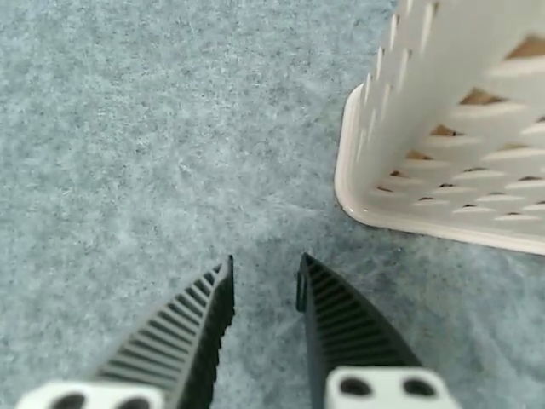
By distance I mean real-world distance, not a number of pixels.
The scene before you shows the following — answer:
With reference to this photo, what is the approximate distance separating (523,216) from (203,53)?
0.479ft

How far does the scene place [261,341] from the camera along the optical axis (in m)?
0.151

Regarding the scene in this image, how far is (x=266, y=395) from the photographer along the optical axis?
14.6 cm

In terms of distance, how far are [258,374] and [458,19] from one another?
5.21 inches

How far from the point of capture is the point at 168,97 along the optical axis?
0.573 feet

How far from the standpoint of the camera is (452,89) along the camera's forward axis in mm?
73

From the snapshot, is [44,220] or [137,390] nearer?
[137,390]

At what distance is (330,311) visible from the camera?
100 mm

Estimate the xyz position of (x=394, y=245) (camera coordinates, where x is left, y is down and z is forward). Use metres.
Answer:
(-0.051, 0.015, 0.157)

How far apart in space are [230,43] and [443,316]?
151mm

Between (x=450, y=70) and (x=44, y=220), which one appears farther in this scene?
(x=44, y=220)

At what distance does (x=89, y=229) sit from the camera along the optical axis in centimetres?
16.2

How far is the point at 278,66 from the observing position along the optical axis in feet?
0.583

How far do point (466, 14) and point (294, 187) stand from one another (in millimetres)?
108

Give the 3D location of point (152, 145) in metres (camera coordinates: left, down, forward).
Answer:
(0.052, -0.028, 0.169)

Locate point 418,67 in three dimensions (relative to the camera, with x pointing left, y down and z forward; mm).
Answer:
(-30, -29, 79)

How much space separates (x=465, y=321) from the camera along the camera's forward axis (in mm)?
150

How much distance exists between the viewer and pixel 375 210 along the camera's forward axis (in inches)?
6.01

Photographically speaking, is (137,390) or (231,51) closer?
(137,390)

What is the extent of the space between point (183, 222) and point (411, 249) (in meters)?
0.095
